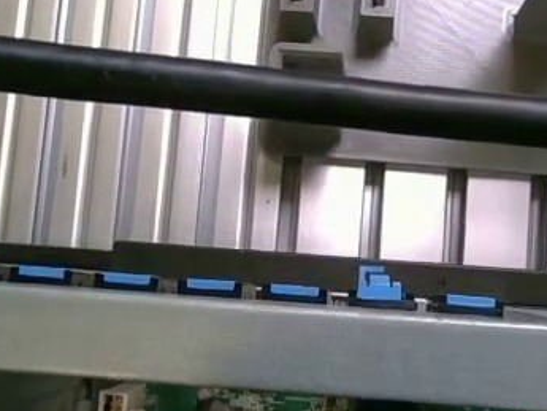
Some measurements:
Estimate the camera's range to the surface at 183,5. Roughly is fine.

0.32 m.

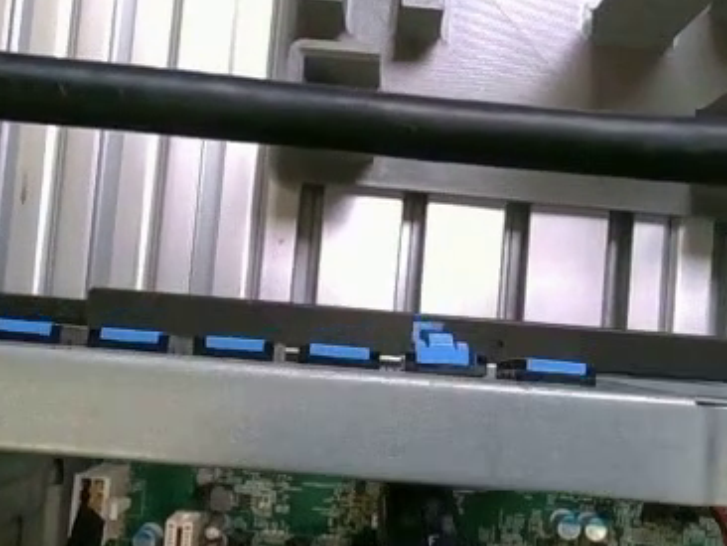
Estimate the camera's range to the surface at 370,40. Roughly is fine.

0.30 m.

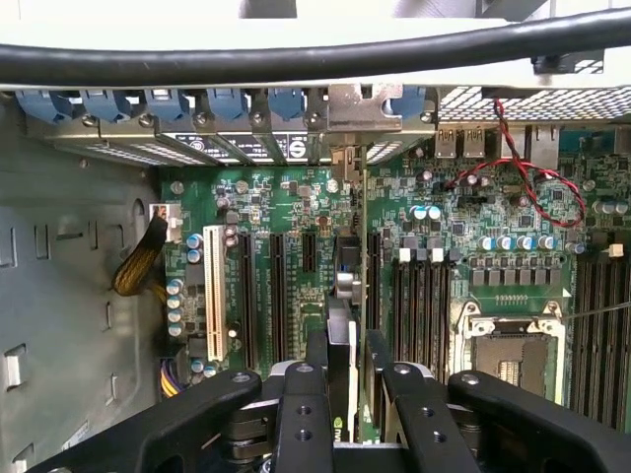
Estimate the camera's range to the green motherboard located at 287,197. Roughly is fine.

0.25 m.

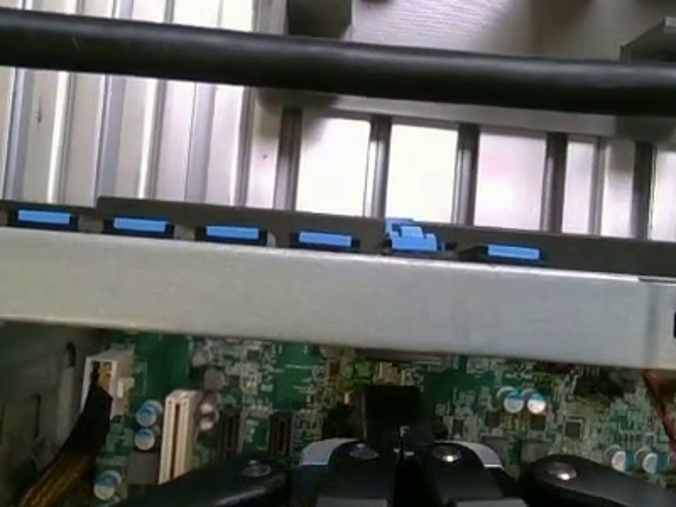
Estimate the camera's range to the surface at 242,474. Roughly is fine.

0.11 m.

